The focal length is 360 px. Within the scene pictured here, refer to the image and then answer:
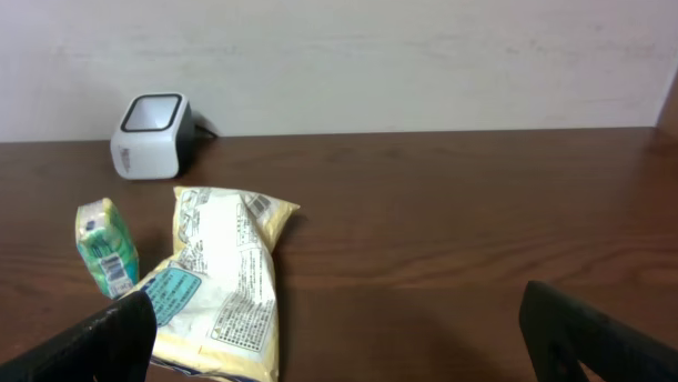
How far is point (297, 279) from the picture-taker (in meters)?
0.33

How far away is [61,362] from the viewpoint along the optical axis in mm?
63

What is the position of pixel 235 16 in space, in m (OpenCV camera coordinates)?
(-0.151, -0.254, 0.515)

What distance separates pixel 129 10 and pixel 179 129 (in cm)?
20.1

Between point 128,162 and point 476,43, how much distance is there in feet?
1.73

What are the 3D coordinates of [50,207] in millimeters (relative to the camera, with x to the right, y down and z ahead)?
(-361, 20, 436)

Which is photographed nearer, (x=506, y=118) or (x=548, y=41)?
(x=548, y=41)

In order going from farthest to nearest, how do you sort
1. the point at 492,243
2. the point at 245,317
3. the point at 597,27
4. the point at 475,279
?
the point at 597,27
the point at 492,243
the point at 475,279
the point at 245,317

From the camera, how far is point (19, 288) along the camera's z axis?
32.2 centimetres

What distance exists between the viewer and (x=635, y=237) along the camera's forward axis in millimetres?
368

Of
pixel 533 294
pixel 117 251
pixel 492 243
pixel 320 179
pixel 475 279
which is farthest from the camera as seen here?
pixel 320 179

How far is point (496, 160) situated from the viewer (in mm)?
515

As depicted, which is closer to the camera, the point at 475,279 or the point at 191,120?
the point at 475,279

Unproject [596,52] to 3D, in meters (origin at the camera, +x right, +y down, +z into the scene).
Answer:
(0.393, -0.212, 0.554)

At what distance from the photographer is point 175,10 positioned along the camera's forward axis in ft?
1.67

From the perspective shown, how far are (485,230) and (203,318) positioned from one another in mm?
287

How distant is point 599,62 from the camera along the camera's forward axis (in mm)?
562

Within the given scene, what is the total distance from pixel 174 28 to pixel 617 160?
2.174ft

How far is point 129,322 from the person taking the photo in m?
0.08

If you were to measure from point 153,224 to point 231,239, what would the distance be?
6.25 inches

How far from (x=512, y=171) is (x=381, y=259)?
25.6 cm

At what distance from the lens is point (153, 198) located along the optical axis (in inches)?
17.67
